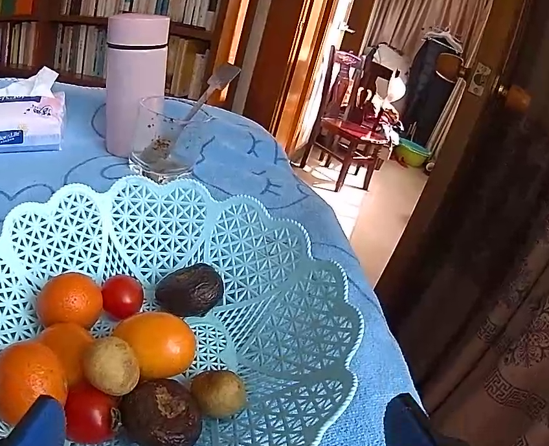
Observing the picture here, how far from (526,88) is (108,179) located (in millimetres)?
727

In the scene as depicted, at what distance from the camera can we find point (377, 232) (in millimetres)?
2410

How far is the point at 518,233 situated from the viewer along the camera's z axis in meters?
0.832

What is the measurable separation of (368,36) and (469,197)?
14.081 ft

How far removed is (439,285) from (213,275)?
0.926 m

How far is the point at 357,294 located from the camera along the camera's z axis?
27.4cm

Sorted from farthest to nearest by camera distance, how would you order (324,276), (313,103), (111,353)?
1. (313,103)
2. (324,276)
3. (111,353)

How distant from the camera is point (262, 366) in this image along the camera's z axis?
213 mm

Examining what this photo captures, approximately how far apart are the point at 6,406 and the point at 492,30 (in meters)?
0.758

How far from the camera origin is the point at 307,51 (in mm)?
1478

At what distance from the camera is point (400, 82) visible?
9.317 ft

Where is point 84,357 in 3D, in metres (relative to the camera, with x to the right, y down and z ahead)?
(-0.082, 0.057, 0.151)

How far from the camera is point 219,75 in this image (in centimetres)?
40.7

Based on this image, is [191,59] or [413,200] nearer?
[191,59]

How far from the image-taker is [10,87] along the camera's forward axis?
0.374 meters

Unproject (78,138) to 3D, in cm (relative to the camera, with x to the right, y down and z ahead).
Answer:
(-22.9, -11.0, 43.1)

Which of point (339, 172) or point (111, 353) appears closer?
point (111, 353)

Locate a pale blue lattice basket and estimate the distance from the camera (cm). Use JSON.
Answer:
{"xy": [278, 316], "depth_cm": 23.5}
